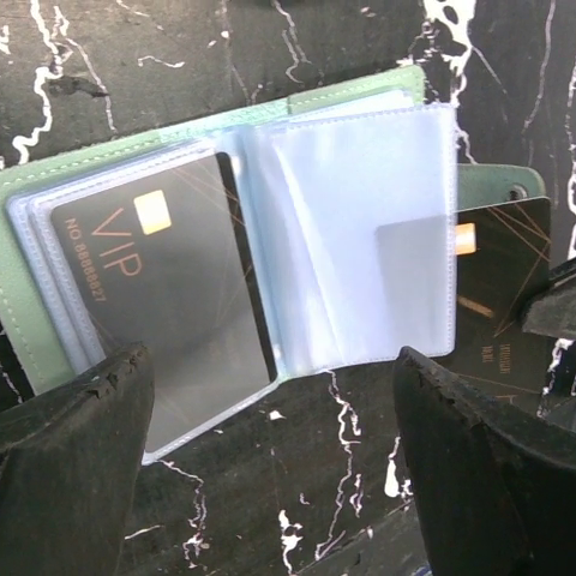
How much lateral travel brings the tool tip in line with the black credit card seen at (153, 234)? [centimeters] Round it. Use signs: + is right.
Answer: -3
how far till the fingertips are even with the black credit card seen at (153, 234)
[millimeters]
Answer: 24
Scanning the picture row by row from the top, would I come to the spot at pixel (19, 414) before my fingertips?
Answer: no
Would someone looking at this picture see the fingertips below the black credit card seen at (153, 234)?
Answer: yes
